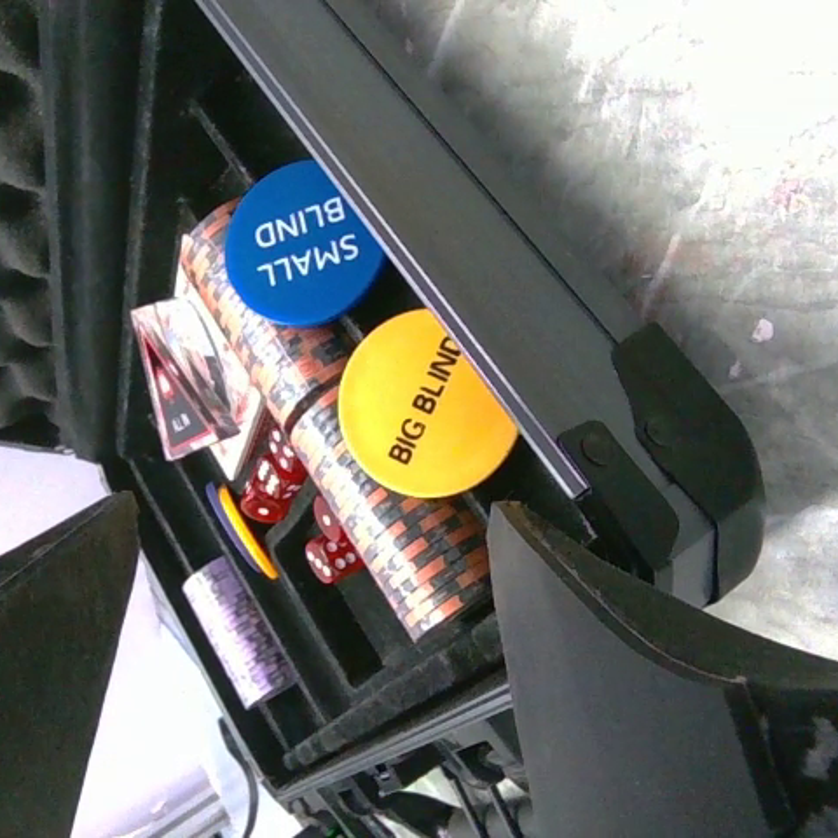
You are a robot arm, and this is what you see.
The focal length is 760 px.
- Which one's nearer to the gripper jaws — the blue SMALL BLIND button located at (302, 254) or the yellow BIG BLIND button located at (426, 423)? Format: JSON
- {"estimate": "yellow BIG BLIND button"}
